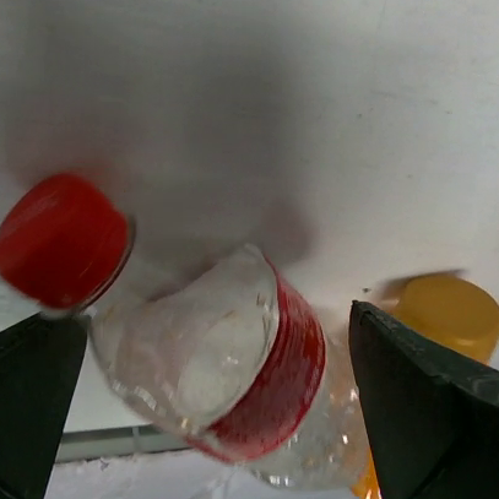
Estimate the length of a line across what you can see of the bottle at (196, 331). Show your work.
Real size: about 6.0 cm
Opposite edges: (125, 403), (268, 261)
Apparent size = sqrt((268 - 125)^2 + (403 - 261)^2) = 202 px
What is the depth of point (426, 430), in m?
0.087
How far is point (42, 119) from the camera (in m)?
0.106
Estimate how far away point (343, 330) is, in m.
0.231
